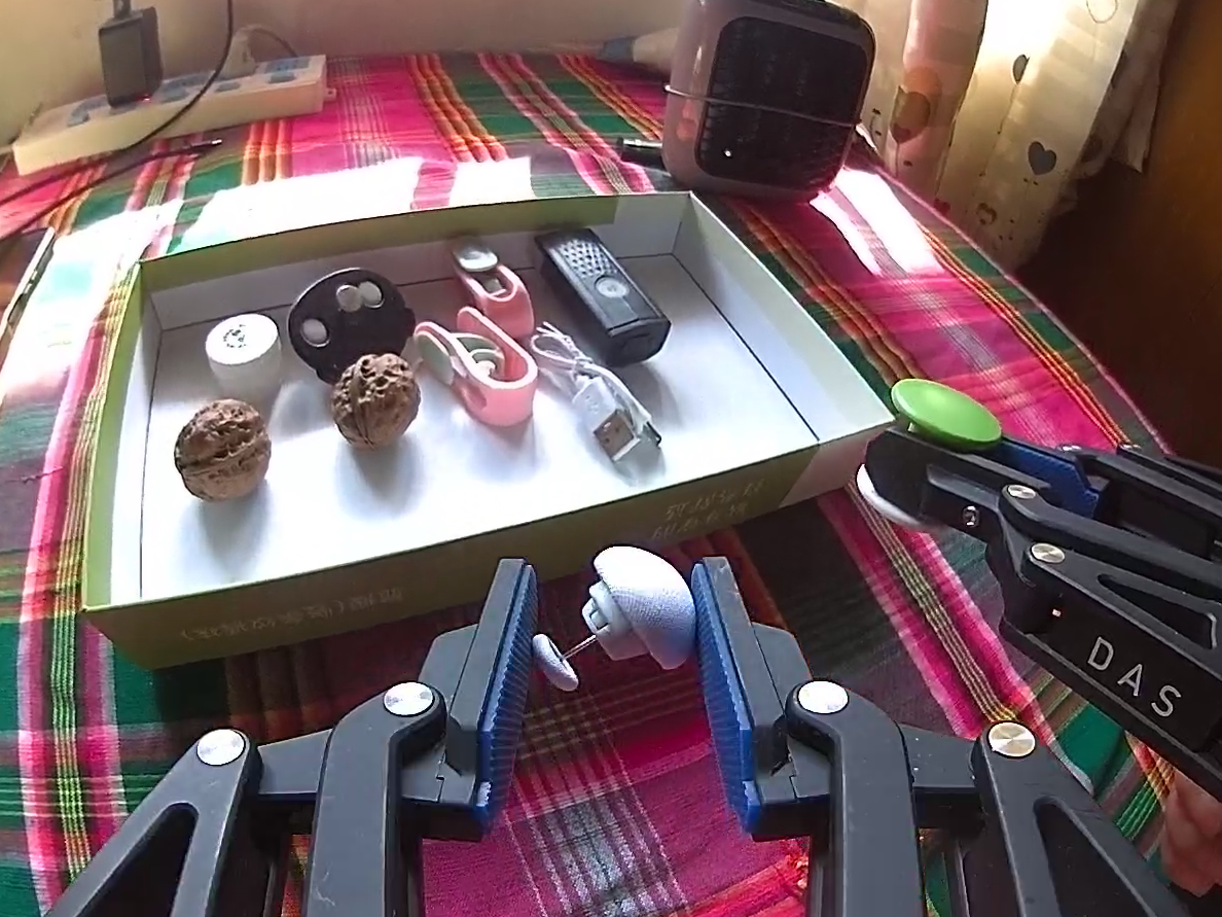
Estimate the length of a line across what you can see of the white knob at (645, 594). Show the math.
Actual size ≈ 2.0 cm
Edges: (634, 658), (653, 553)
Size in the image = sqrt((653 - 634)^2 + (658 - 553)^2) = 107 px
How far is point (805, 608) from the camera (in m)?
0.185
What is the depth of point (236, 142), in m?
0.330
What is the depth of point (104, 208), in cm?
26.7
